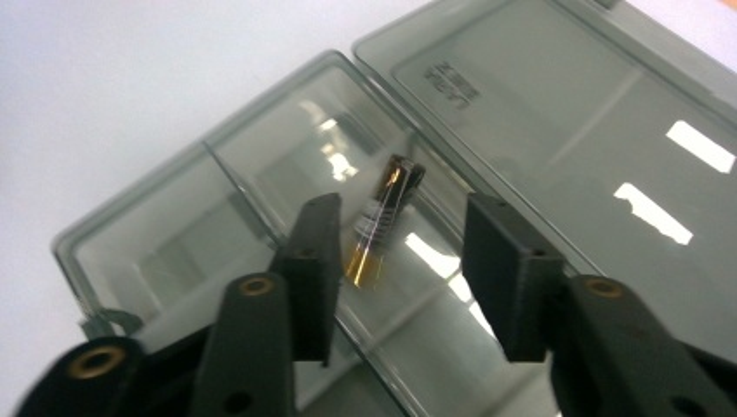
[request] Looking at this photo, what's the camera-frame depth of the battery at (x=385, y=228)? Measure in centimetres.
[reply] About 16.0 centimetres from the camera.
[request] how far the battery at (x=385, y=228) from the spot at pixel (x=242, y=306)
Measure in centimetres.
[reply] About 10.1 centimetres, straight-line.
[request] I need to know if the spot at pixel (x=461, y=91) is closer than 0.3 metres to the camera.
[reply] Yes.
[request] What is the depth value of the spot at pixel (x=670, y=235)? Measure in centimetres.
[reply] It's about 15.9 centimetres away.
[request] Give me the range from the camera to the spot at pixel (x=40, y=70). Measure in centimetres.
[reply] Estimated at 21.1 centimetres.
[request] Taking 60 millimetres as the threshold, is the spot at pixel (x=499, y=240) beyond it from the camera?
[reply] Yes.
